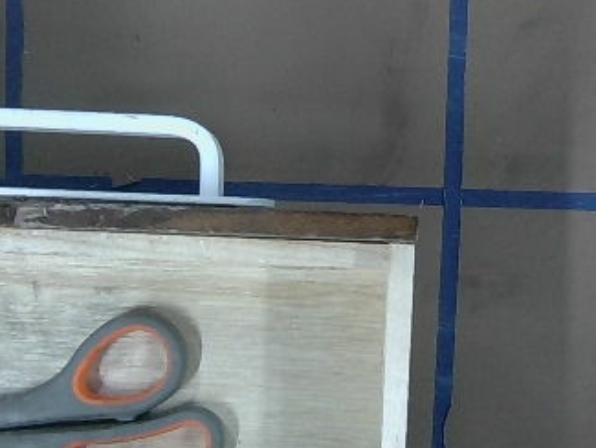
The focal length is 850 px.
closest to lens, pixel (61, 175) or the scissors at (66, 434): scissors at (66, 434)
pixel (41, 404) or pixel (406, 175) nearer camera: pixel (41, 404)
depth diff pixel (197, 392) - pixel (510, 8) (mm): -81
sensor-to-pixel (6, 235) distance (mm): 337
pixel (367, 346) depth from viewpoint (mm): 363
